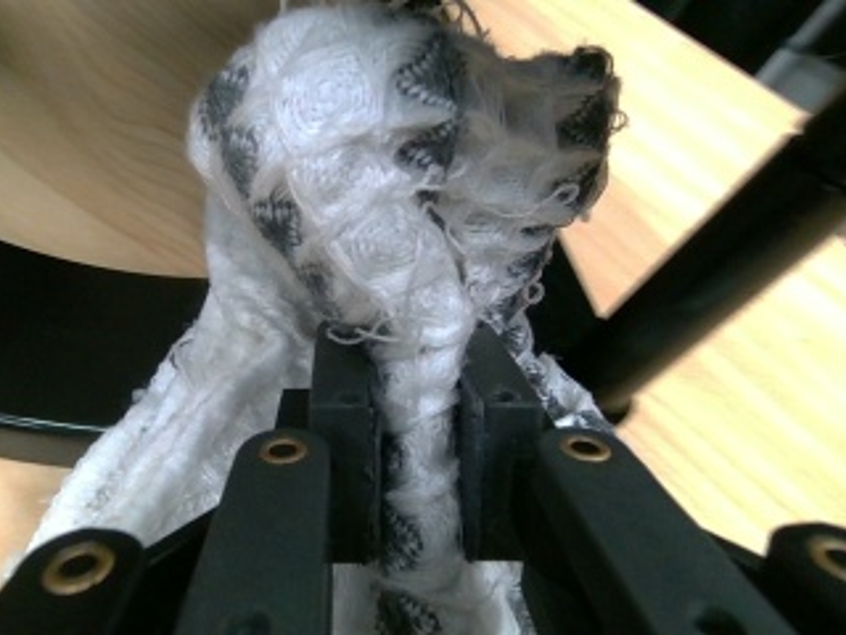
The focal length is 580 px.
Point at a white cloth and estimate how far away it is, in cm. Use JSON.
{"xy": [400, 265], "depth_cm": 8.0}
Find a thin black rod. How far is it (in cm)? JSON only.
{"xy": [768, 210], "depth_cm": 8.9}
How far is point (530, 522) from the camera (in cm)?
7.0
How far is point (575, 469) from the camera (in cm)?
6.4
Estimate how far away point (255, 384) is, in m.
0.09
